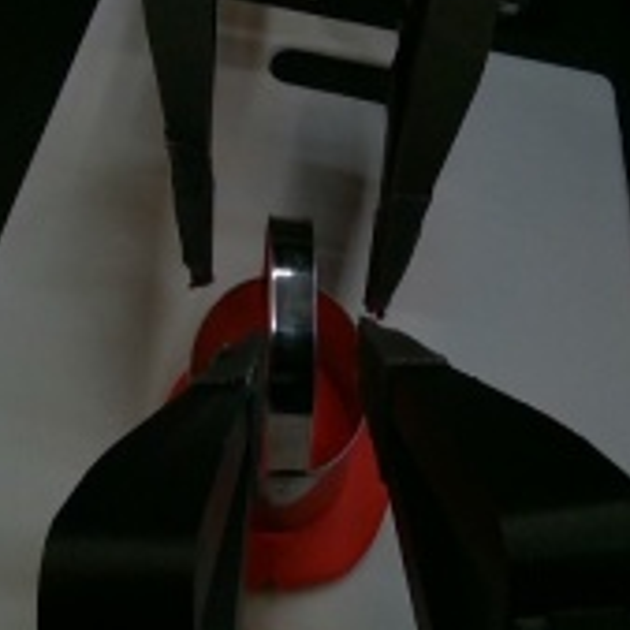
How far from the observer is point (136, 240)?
25.2cm

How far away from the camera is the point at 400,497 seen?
120 millimetres

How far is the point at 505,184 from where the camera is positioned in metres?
0.285

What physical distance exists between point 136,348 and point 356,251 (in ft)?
0.328

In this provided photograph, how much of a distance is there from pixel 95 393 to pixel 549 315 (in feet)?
0.622

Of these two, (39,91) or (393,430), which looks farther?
(39,91)

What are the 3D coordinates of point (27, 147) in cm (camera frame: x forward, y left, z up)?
(26.8, 13.7, 6.0)

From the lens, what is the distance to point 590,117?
31.1 centimetres

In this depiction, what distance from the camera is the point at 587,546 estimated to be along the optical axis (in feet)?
0.241

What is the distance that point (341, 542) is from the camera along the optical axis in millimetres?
195

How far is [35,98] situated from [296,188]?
13.7cm

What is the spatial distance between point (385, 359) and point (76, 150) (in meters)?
0.207

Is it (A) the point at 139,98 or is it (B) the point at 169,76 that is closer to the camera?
(B) the point at 169,76

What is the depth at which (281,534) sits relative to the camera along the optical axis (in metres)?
0.190

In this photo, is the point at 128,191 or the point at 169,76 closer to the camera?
the point at 169,76

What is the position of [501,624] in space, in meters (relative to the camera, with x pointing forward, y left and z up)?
(0.075, -0.023, -0.029)

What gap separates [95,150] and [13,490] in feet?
0.413

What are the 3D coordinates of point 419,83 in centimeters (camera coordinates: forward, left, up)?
(16.8, -3.0, 5.0)

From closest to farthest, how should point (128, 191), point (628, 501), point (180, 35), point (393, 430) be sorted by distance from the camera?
1. point (628, 501)
2. point (393, 430)
3. point (180, 35)
4. point (128, 191)

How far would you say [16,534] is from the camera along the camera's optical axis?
0.196m

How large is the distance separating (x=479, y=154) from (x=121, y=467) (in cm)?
24.7

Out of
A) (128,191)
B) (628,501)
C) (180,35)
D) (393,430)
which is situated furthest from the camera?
(128,191)

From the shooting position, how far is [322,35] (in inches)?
12.65
